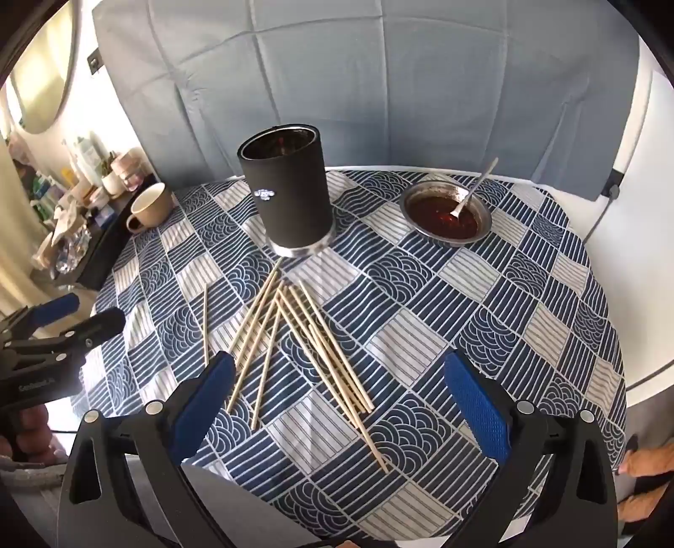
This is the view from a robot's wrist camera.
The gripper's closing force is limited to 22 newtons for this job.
<question>Along the viewing direction, how far away is pixel (x=335, y=128)? Give it in mm.</question>
<answer>423 mm</answer>
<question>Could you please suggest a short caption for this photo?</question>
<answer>Gripper over a patterned tabletop</answer>
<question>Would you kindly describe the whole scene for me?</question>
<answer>A round table with a blue and white patterned cloth holds a dark cylindrical container, a pile of thin wooden sticks, and a metal bowl of dark reddish contents with a utensil in it. A grey sheet hangs behind the table, and a cluttered dark surface with a mug and various small items is on the left. Black gripper parts with blue pads are visible in the foreground, along with part of a hand at the left edge.</answer>
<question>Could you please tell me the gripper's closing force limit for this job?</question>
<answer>The closing force is limited to 22 newtons.</answer>
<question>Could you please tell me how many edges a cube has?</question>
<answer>Twelve edges</answer>
